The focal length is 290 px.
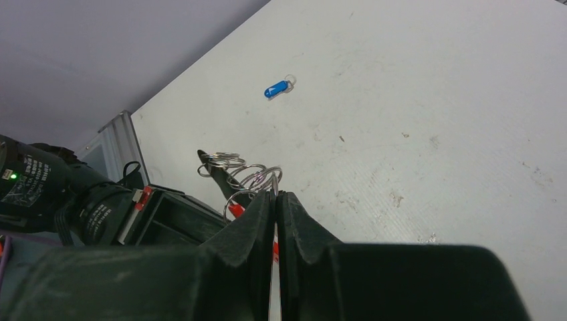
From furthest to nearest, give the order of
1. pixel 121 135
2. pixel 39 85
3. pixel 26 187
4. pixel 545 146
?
pixel 121 135, pixel 39 85, pixel 545 146, pixel 26 187

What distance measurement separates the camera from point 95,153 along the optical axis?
0.683 metres

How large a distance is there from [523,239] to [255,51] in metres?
0.533

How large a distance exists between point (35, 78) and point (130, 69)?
0.172 metres

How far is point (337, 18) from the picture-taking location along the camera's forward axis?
0.549m

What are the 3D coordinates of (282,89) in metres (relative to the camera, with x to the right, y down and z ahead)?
(0.002, -0.130, 0.534)

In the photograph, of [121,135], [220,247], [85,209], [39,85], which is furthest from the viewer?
[121,135]

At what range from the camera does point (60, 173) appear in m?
0.241

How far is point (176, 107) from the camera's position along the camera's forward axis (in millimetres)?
638

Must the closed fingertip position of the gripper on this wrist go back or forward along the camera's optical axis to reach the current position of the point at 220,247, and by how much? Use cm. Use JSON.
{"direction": "back", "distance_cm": 7.3}

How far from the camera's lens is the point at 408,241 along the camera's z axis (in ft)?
1.194

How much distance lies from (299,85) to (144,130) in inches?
14.58

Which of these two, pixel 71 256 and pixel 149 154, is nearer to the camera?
pixel 71 256

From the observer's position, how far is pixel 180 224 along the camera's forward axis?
8.96 inches

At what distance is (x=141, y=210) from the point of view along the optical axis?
0.225m

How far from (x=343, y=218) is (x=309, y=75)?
26.5cm

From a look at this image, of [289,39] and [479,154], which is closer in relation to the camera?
[479,154]

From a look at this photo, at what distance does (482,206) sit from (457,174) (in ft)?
0.153

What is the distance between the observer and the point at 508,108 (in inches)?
14.84

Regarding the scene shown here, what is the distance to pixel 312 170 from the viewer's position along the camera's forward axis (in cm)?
45.2

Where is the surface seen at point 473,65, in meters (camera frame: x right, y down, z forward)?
(0.278, -0.137, 0.415)

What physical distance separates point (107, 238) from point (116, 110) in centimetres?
56.3

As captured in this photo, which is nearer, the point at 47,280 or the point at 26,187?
the point at 47,280

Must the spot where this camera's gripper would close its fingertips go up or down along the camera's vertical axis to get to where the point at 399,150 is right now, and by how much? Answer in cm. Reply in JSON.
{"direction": "up", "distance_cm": 3.1}

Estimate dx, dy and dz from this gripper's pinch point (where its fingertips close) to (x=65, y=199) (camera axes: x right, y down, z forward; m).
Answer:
(-0.184, 0.016, 0.099)

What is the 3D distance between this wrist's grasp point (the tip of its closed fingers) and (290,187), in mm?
309

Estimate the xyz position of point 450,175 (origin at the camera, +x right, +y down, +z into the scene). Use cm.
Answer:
(22.0, 2.0, 37.3)
